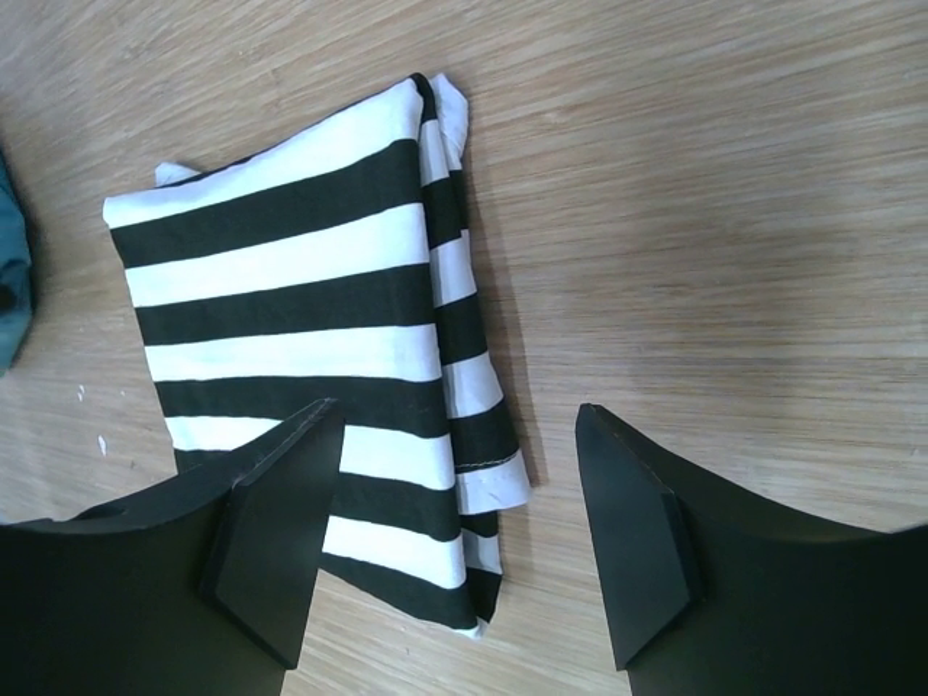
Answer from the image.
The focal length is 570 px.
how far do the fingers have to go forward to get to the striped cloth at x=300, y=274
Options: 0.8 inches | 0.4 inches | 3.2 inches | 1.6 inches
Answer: 3.2 inches
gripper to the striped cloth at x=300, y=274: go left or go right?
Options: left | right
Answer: left
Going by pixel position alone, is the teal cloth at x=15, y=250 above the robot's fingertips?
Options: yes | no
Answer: yes
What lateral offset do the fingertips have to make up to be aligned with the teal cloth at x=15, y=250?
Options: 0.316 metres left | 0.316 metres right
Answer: 0.316 metres left
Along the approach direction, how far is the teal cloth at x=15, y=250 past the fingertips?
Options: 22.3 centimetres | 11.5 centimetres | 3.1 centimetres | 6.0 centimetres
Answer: 22.3 centimetres
